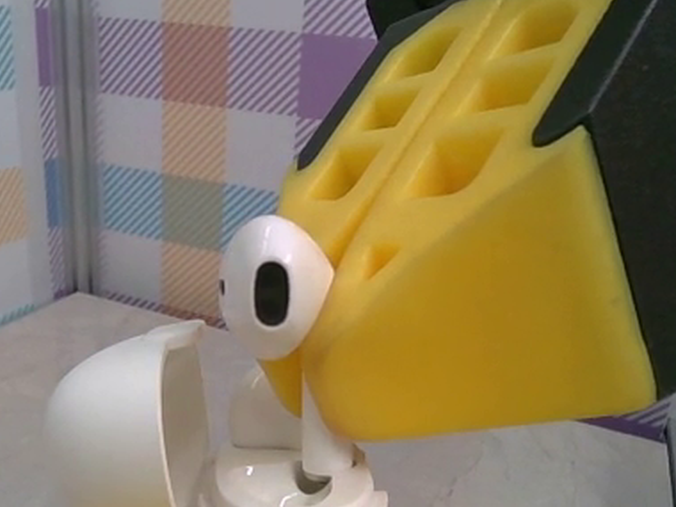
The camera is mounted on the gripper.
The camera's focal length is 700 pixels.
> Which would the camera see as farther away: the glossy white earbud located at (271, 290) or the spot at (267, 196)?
The spot at (267, 196)
